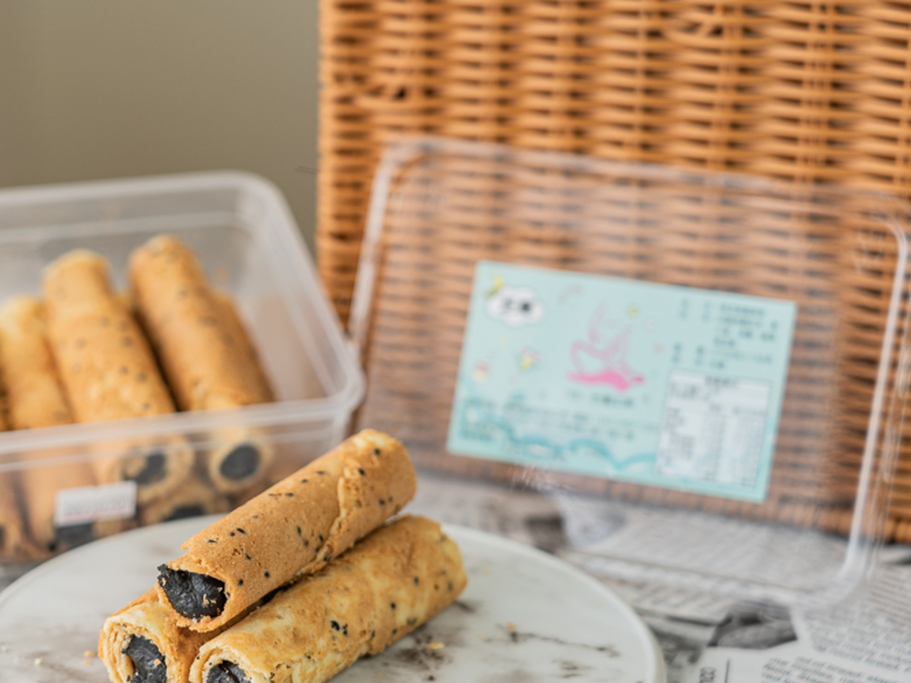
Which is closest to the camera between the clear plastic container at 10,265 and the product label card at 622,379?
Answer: the product label card
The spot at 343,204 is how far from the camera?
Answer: around 0.656 m
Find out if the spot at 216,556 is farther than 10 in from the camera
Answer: yes
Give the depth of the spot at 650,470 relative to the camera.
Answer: around 0.597 m
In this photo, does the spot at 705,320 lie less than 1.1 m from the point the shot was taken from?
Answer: yes
